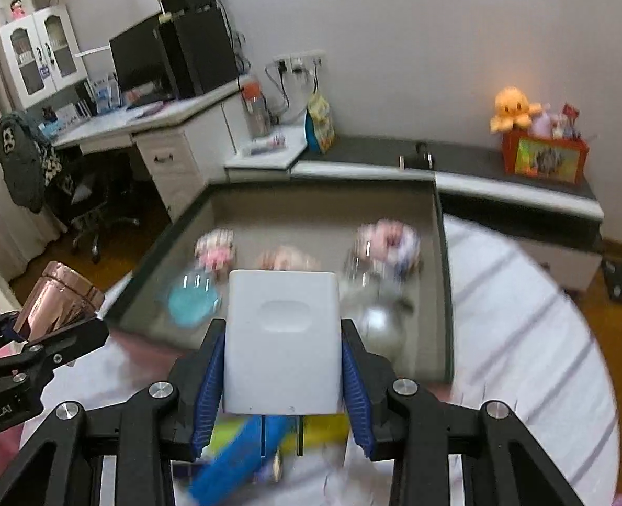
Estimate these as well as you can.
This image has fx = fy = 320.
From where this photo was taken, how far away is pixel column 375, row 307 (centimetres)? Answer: Looks like 22.5 centimetres.
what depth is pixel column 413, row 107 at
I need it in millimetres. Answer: Roughly 1181 millimetres.
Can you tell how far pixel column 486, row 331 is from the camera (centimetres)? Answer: The depth is 23.8 centimetres.
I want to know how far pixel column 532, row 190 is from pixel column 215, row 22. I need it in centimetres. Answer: My estimate is 139.3 centimetres.
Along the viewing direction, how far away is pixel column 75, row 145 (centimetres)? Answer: 145.0 centimetres.
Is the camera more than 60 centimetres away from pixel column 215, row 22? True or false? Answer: True
